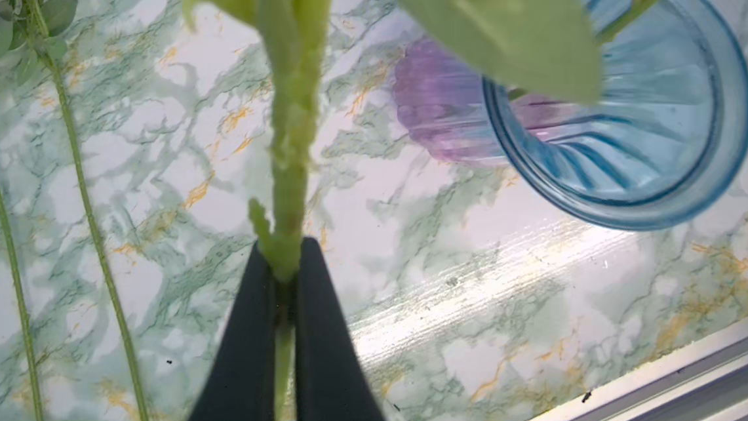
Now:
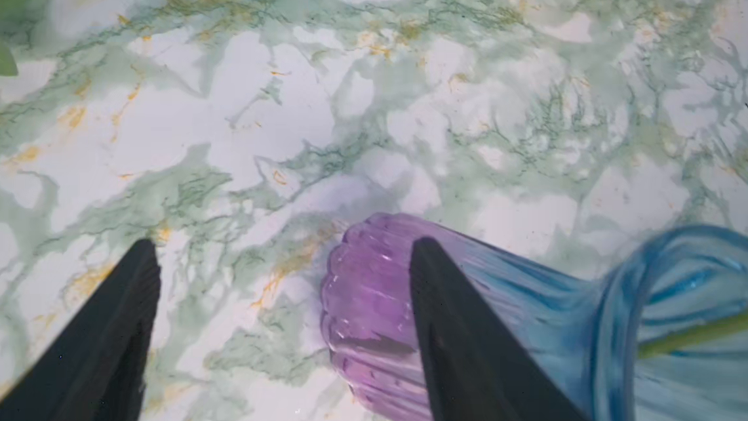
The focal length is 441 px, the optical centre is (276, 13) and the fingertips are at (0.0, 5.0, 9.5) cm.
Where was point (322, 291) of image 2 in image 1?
[397, 95]
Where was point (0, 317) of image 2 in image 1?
[188, 148]
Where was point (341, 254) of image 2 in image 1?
[408, 64]
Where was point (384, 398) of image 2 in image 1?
[463, 147]
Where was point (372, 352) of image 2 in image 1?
[446, 120]
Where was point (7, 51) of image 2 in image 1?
out of view
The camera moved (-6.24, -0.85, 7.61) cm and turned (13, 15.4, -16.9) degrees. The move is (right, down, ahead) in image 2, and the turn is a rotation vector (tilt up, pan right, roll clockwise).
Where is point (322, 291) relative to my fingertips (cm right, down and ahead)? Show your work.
In image 1: (397, 95)
Lens distortion: small
With the camera's turn undone = (397, 95) rotated by (-13, -15.4, 16.9) degrees = (236, 216)
Shift in x = 236 - 322 = -86 px
Pixels from centre = 236 - 276 = -40 px
Depth = (focal length * move right - pixels from centre * move ahead) / shift = (441 * (-6.24) - (-40) * 7.61) / (-86) = (-2751.84 - (-304.4)) / (-86) = -2447.44 / (-86) = 28.5 cm
Right of the camera: about 3.0 cm
Down from the camera: about 16.9 cm
From the fingertips = (right, down, depth) - fingertips = (3.0, 16.9, 28.5) - (0.0, 5.0, 9.5) = (3.0, 11.9, 19.0) cm
Would the fingertips close on that exact spot? no
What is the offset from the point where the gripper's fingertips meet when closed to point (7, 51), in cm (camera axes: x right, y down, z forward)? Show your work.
In image 1: out of view, so can't triangulate
Depth by eye: about 26.6 cm
Right of the camera = (x - centre x) * depth / focal length = (7 - 276) * 26.6 / 441 = -16.2 cm
Down from the camera = (y - centre y) * depth / focal length = (51 - 13) * 26.6 / 441 = 2.3 cm
From the fingertips = (right, down, depth) - fingertips = (-16.2, 2.3, 26.6) - (0.0, 5.0, 9.5) = (-16.2, -2.7, 17.1) cm
Would the fingertips close on that exact spot? no
